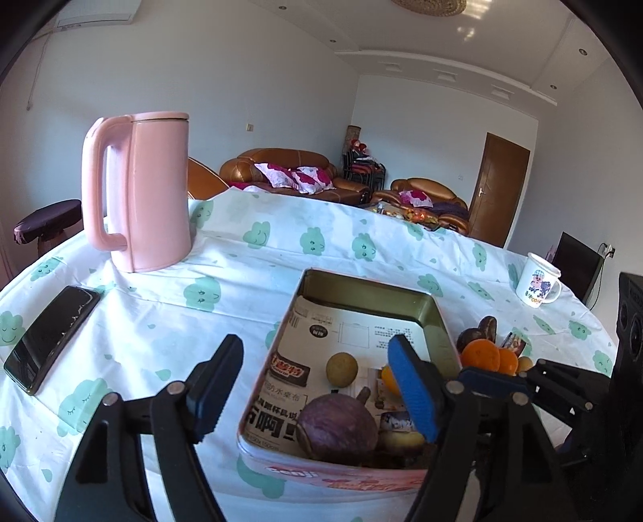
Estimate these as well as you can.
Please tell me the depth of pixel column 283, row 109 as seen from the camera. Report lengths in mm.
Looks like 2761 mm.
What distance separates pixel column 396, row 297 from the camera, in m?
It's about 0.267 m away.
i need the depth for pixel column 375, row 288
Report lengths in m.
Around 0.268 m.
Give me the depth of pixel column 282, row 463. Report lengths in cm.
9.4 cm from the camera.
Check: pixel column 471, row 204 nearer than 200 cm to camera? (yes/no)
No
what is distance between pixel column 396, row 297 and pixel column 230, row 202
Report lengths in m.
They're about 0.328 m apart.
